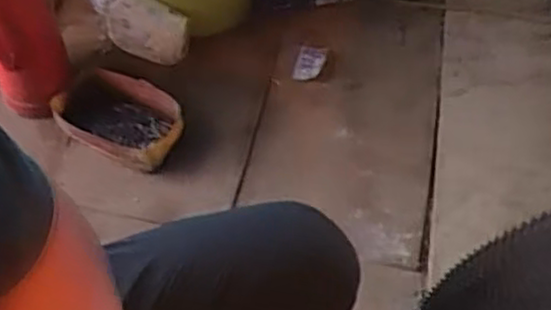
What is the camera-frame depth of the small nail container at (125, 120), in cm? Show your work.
Opposite edges: (55, 96), (167, 156)
Real size across the view ~ 19.6 cm
Apparent size = sqrt((167 - 55)**2 + (156 - 96)**2) = 127 px
Focal length ~ 740 px
Distance from the camera = focal length * real size / apparent size = 740 * 19.6 / 127 = 114.2 cm
